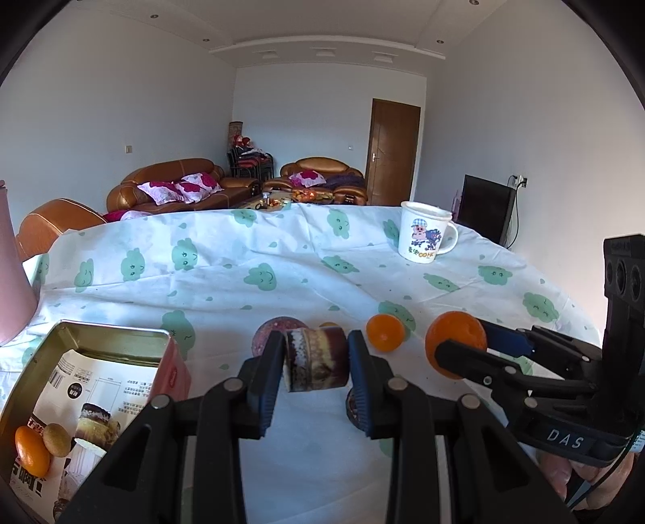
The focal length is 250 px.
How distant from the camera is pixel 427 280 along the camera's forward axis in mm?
363

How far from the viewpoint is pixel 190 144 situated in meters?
2.912

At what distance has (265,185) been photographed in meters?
3.327

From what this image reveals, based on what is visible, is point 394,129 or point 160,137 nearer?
point 160,137

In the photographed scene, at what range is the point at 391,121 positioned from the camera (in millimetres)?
3520

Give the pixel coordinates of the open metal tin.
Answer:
[91,387]

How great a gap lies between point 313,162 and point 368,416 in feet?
13.411

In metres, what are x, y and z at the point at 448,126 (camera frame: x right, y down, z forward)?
(1.753, -1.961, 2.456)

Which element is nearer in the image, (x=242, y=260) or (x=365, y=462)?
(x=365, y=462)

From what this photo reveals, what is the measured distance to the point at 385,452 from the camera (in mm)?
133

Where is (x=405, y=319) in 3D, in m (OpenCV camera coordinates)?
(0.099, 0.048, 0.257)

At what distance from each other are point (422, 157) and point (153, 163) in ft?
13.408

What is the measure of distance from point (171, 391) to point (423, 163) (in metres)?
4.388

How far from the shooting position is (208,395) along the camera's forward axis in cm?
6.9

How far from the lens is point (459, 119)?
2112mm

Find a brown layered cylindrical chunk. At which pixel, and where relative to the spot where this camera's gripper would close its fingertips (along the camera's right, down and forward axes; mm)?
(317,360), offset (1, 3, -24)

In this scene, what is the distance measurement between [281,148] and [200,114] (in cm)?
159.0

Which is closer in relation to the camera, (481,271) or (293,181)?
(481,271)

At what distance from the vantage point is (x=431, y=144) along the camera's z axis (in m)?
3.180
